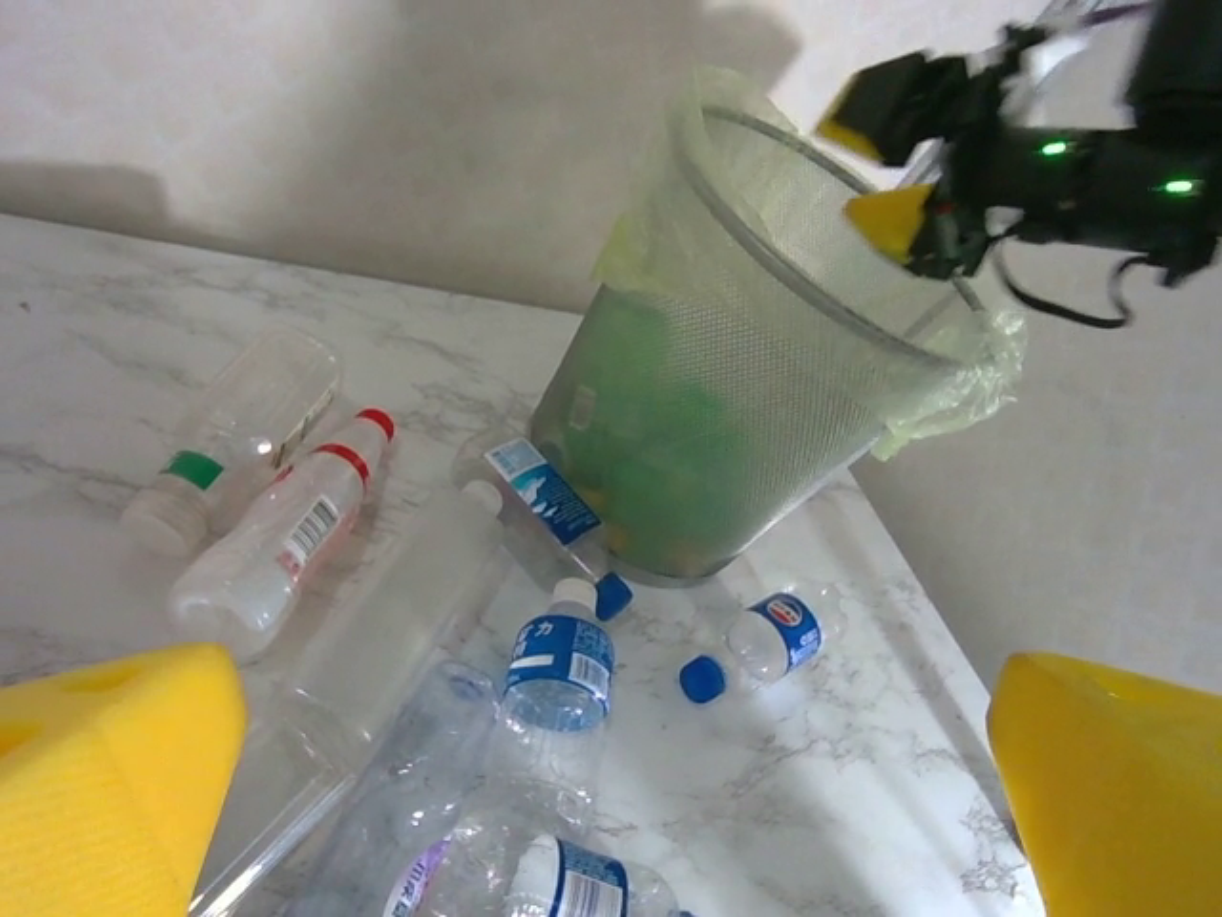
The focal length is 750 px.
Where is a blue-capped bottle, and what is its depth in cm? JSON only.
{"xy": [783, 631], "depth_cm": 55.4}
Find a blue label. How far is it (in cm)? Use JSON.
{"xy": [537, 482], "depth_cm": 53.3}
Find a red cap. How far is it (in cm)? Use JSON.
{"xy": [375, 415], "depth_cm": 52.9}
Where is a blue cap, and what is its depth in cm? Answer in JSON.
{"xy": [701, 679], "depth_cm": 52.9}
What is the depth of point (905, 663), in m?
0.70
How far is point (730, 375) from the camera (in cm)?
44.7
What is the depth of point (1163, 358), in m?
0.67
